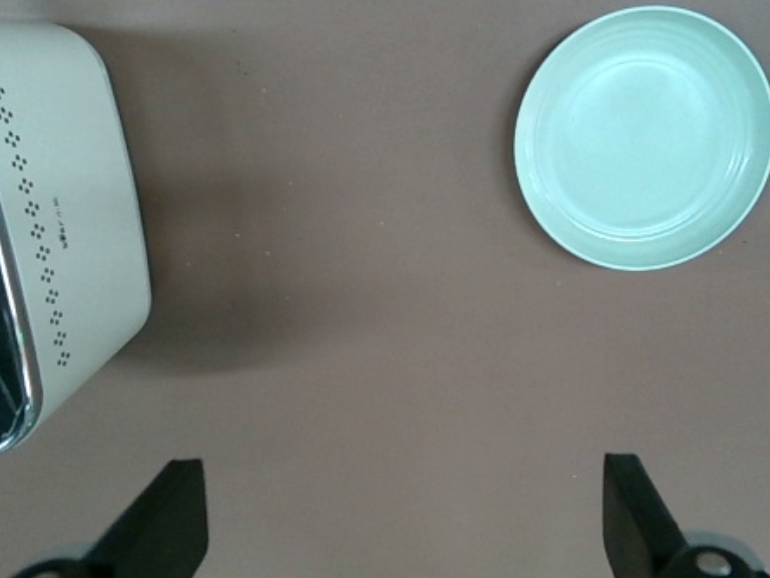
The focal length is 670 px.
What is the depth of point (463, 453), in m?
0.59
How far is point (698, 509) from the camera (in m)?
0.61
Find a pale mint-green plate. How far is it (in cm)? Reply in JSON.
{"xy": [647, 118], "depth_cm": 51.7}
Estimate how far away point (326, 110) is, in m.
0.51
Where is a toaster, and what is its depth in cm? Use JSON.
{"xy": [19, 269], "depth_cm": 36.3}
